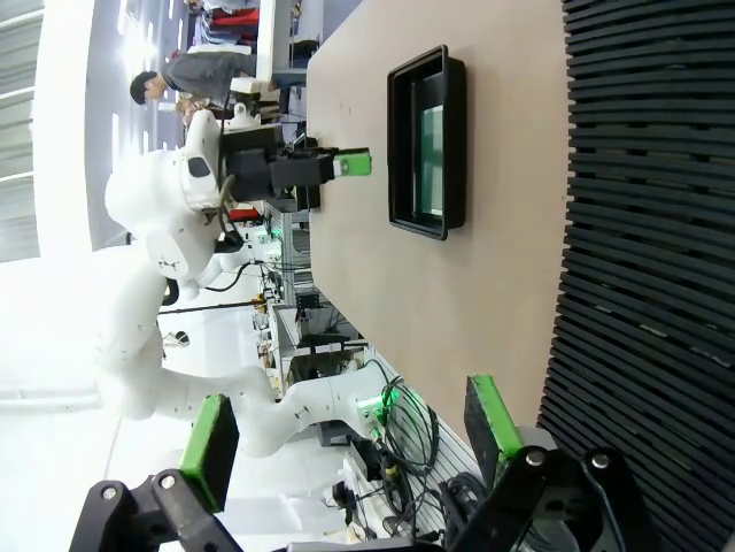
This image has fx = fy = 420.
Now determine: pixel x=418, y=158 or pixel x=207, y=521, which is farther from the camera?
Pixel x=418, y=158
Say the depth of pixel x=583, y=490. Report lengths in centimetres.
Approx. 8.6 centimetres
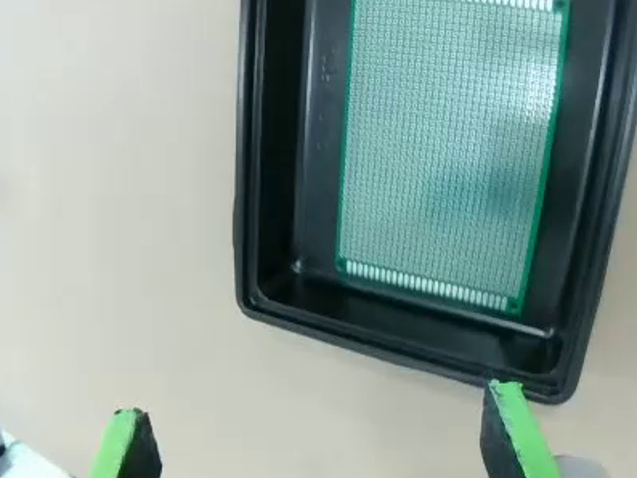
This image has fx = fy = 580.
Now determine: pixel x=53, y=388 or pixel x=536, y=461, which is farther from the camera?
Pixel x=53, y=388
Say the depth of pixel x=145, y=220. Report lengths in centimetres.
Approx. 29.1 centimetres
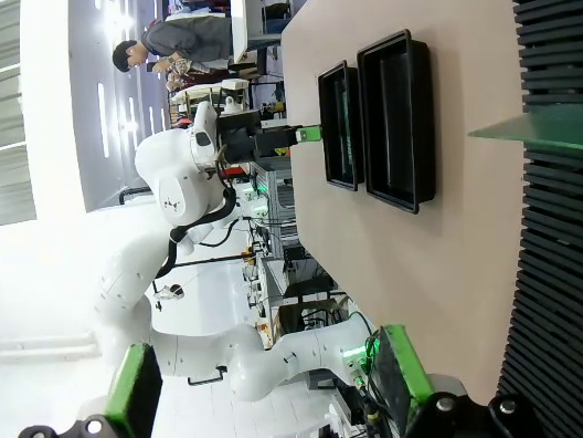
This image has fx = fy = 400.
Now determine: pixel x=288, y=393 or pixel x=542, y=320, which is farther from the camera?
Pixel x=288, y=393
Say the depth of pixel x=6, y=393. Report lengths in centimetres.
Approx. 329.3 centimetres
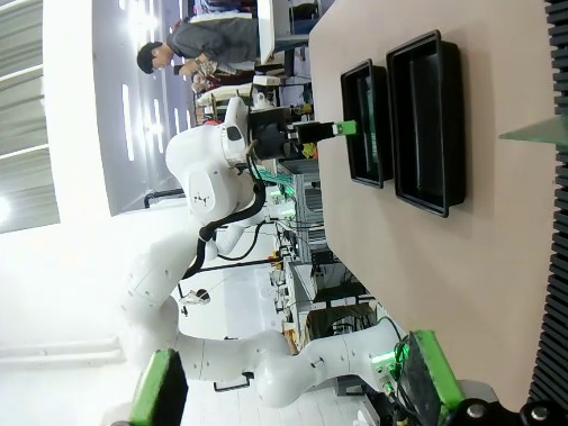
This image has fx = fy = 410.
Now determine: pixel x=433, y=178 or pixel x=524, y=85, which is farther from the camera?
Pixel x=433, y=178
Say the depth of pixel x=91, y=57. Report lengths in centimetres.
Approx. 367.9 centimetres
